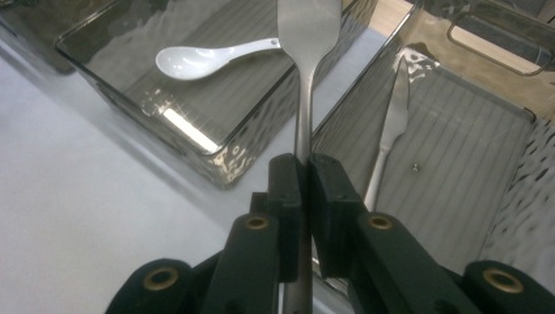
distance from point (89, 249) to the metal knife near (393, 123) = 27.7 centimeters
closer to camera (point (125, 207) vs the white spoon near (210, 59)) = point (125, 207)
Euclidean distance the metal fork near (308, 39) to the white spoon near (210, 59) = 21.1 centimeters
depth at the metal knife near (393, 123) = 26.5 centimeters
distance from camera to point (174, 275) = 5.8 centimeters
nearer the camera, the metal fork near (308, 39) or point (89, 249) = the metal fork near (308, 39)
